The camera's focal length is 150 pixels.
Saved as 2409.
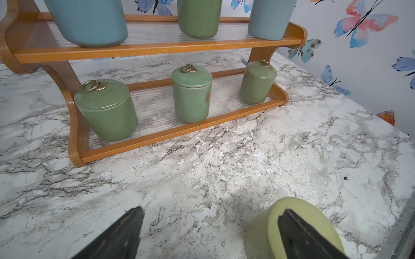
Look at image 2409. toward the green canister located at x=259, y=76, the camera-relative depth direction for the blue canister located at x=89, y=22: farther
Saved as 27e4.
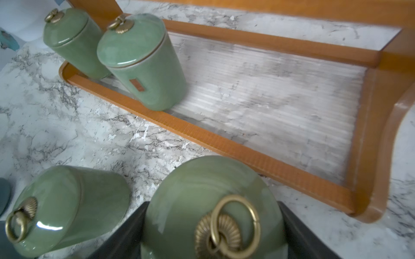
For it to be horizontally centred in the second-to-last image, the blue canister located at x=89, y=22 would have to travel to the right.
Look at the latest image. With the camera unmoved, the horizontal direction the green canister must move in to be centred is right.
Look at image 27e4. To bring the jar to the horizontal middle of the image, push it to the right.
